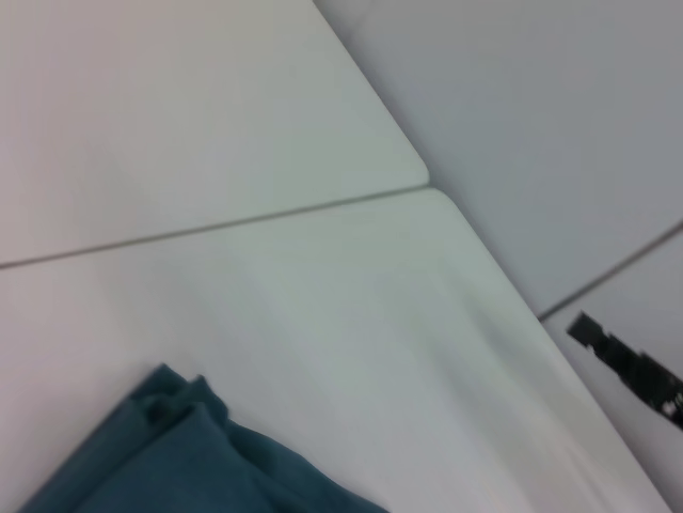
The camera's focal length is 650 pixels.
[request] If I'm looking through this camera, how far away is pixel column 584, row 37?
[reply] 57.5 centimeters
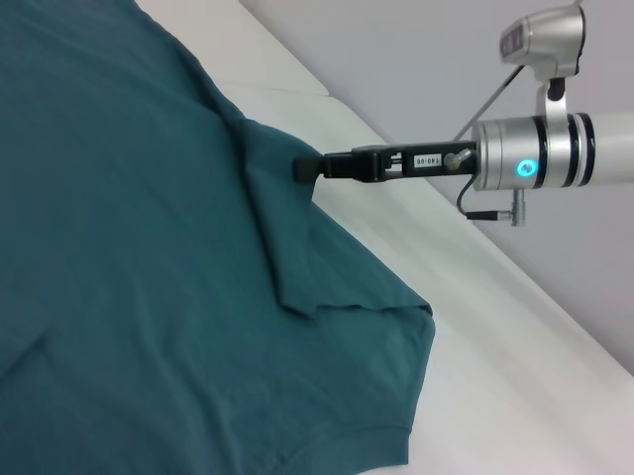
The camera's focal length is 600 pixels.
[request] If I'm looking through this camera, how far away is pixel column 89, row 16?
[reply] 54.8 centimeters
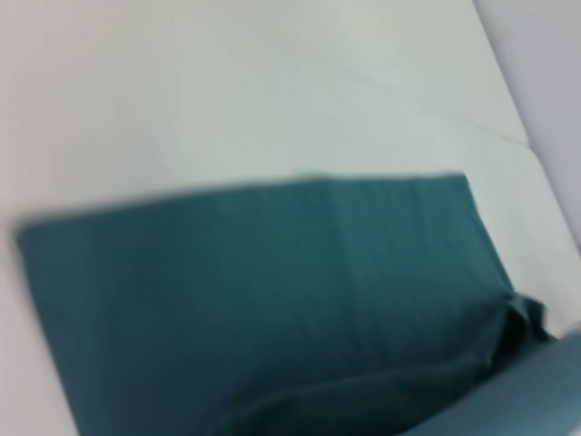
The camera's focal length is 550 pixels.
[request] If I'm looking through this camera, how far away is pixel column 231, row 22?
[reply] 45.7 centimeters
